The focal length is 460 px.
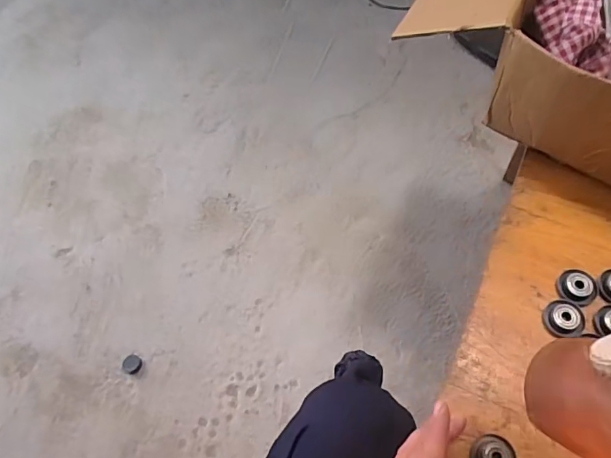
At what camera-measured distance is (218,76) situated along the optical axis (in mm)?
1277

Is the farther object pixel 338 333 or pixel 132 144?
pixel 132 144

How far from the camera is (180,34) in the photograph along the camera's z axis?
1344 mm

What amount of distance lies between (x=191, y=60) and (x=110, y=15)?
0.325m

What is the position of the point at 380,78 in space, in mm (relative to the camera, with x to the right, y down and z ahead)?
(205, -408, 1252)

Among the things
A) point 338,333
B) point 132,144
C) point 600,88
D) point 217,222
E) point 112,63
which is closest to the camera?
point 600,88

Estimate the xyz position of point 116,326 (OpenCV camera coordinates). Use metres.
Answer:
(-0.380, 0.197, 0.951)

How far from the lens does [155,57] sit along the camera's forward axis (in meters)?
1.310

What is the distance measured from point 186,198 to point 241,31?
56.2cm

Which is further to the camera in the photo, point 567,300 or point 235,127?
point 235,127

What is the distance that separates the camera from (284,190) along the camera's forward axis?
1081 millimetres

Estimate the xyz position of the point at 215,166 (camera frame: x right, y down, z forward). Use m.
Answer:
(-0.218, -0.150, 1.133)

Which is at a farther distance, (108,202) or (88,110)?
(88,110)

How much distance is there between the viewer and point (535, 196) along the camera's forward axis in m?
0.456

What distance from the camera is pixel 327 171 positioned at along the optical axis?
1.102 m

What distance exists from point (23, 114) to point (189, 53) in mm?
451

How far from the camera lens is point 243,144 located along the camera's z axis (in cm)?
115.9

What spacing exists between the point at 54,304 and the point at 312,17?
40.44 inches

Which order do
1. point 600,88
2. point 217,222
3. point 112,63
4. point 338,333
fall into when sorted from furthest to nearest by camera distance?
point 112,63
point 217,222
point 338,333
point 600,88

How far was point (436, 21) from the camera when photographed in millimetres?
452

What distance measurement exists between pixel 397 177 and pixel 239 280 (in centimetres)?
43.4

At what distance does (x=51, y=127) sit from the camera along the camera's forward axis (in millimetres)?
1194

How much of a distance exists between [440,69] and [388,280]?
0.643 meters
